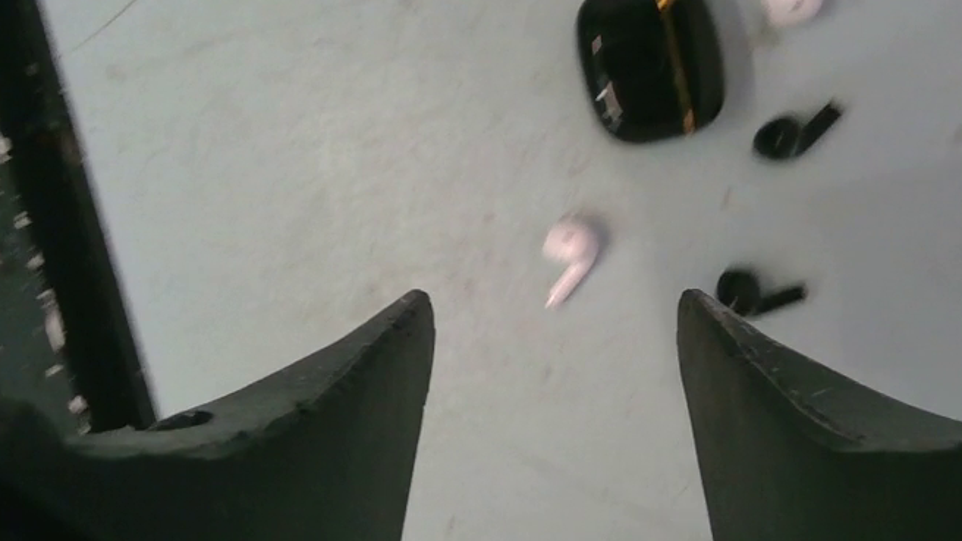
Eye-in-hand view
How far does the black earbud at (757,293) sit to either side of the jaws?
Roughly 0.069 m right.
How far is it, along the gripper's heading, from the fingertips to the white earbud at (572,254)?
0.049 m along the approach axis.
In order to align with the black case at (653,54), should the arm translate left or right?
I'm going with right.
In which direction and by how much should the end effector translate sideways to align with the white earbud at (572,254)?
About 0.007 m right.
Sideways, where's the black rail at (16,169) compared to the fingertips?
Around 0.223 m left.
